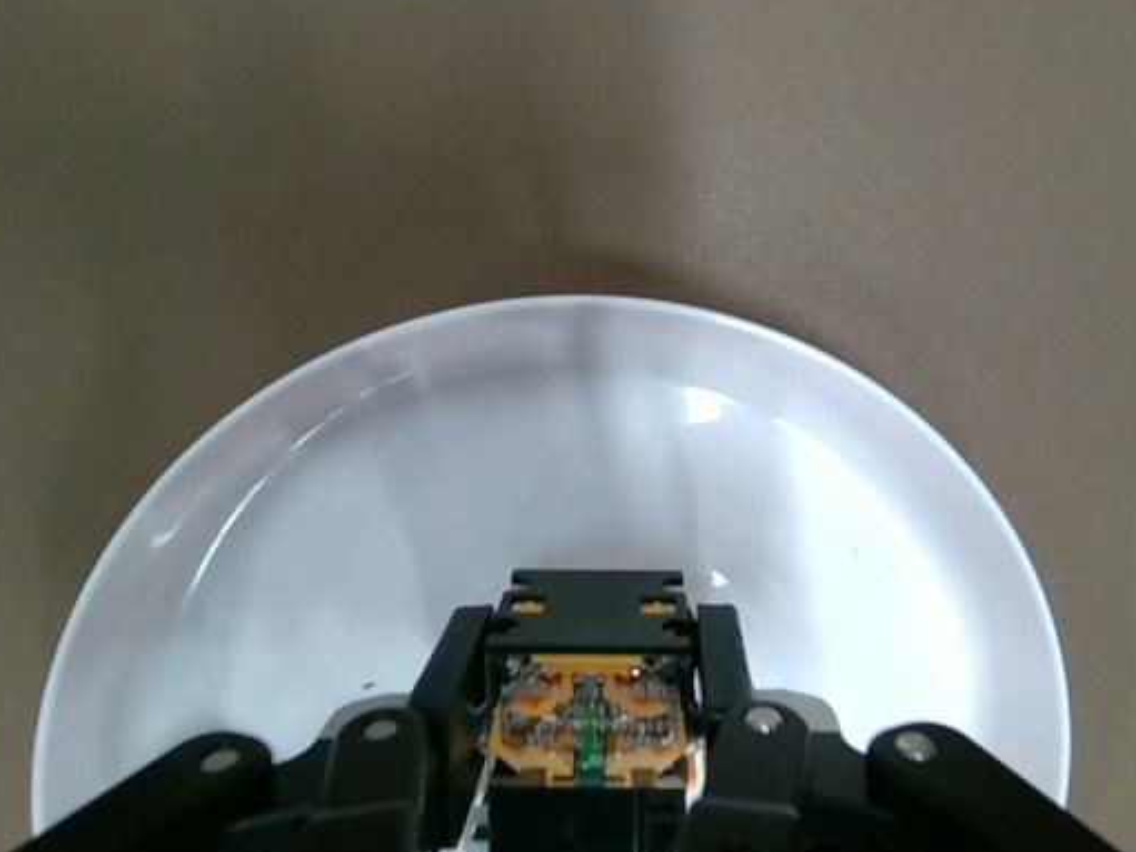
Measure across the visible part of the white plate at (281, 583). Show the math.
True size ≈ 16.0 cm
Edges: (96, 568), (1018, 542)
Size in the image = √((1018 - 96)² + (568 - 542)²) = 922 px
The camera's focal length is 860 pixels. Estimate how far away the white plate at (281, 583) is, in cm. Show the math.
Distance from the camera = focal length × true size / size in the image = 860 × 16.0 / 922 = 14.9 cm
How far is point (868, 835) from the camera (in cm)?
10.3
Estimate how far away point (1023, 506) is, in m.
0.174
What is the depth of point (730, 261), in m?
0.161
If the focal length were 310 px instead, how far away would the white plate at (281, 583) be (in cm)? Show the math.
Distance from the camera = focal length × true size / size in the image = 310 × 16.0 / 922 = 5.4 cm
